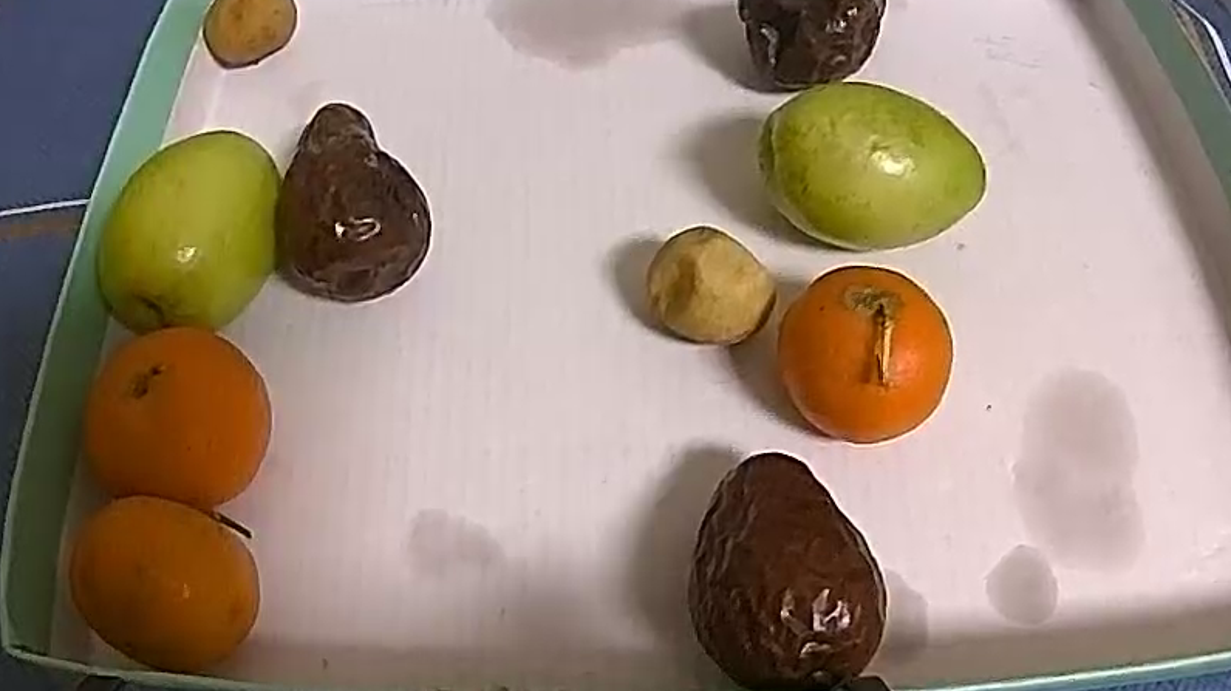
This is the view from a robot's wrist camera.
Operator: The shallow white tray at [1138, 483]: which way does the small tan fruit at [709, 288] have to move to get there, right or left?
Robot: right
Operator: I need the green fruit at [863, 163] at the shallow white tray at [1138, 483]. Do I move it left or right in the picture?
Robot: right
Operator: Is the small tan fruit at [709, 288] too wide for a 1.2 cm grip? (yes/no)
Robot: yes
